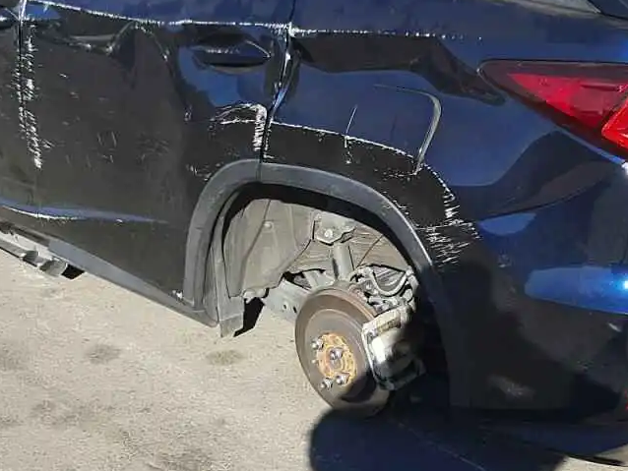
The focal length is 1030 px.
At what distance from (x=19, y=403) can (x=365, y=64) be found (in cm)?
175

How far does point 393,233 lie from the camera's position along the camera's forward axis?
2.72m

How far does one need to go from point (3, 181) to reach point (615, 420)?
253cm

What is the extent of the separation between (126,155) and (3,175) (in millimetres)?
824

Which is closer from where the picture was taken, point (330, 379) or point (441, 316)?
point (441, 316)

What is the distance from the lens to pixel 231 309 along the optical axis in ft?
11.1

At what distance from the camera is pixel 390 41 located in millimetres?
2601

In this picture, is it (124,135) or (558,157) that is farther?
(124,135)

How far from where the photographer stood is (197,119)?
3.08 meters

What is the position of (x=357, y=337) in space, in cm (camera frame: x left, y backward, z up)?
(-13, -312, -31)

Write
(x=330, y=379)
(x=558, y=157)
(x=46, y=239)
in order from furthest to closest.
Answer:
(x=46, y=239)
(x=330, y=379)
(x=558, y=157)

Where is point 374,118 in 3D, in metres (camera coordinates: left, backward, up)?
(-0.16, -2.63, 0.30)

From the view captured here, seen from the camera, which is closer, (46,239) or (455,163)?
(455,163)

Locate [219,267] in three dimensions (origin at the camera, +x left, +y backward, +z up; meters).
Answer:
(0.30, -3.28, -0.10)

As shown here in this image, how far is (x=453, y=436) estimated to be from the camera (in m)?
3.29

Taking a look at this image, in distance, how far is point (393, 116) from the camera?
8.50 ft

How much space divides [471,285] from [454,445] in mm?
874

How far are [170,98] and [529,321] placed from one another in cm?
133

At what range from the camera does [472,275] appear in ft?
8.31

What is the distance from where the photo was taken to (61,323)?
13.4 ft

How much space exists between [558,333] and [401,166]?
1.86 feet

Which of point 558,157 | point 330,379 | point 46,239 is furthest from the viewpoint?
point 46,239

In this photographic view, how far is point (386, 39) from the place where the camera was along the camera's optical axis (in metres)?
2.61
